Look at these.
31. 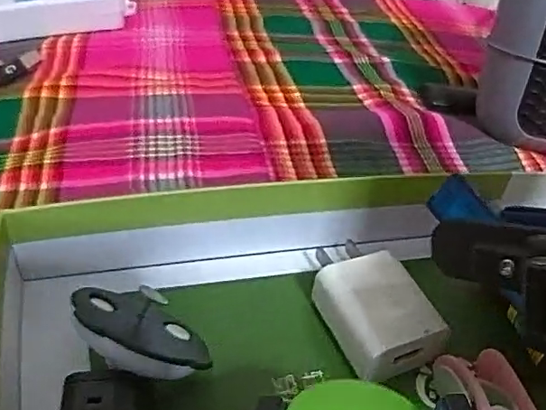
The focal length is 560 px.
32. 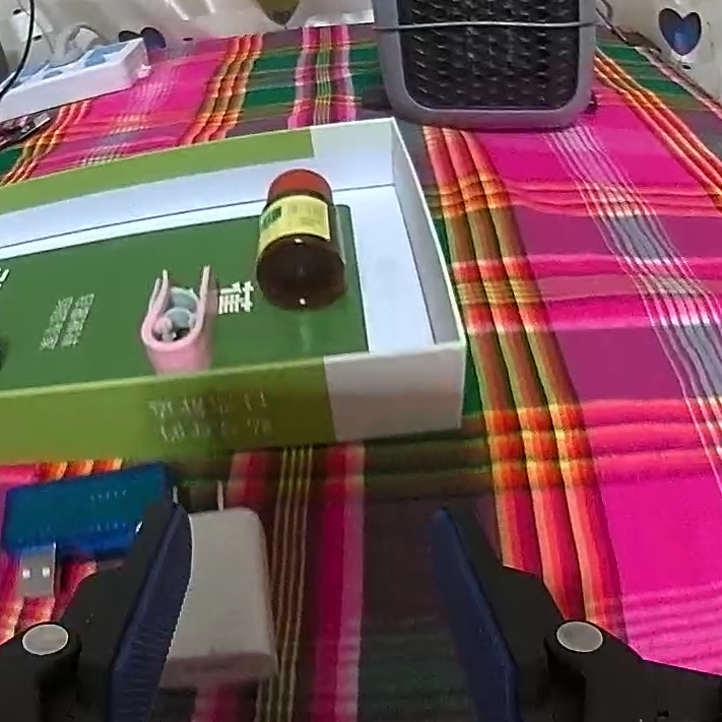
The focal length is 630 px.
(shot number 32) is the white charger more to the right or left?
left
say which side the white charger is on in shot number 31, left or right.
right
